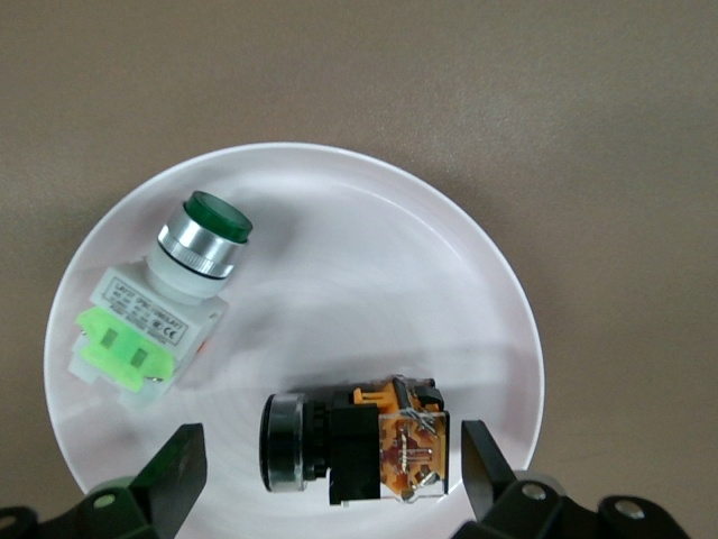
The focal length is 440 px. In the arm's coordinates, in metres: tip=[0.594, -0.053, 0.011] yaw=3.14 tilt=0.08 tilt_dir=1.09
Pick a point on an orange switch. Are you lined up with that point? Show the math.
Orange switch: pixel (356, 440)
Going straight down, the gripper lands at: (332, 429)
Offset right in the image ≈ 0.009 m
Offset up in the image ≈ 0.002 m
Image right, in the arm's axes = (cos(yaw), sin(yaw)) = (cos(3.14), sin(3.14)) = (-1.000, 0.002)
Image up, in the arm's axes = (-sin(yaw), cos(yaw)) = (-0.002, -1.000)
Move = offset right × image right + offset up × image up = 0.009 × (-1.000, 0.002) + 0.002 × (-0.002, -1.000) = (-0.009, -0.002) m
New position = tip + move = (0.594, -0.053) + (-0.009, -0.002) = (0.585, -0.055) m
Length of the move = √((-0.009)² + (-0.002)²) = 0.009 m
Lined up (within 0.02 m)? 0.009 < 0.02, so yes
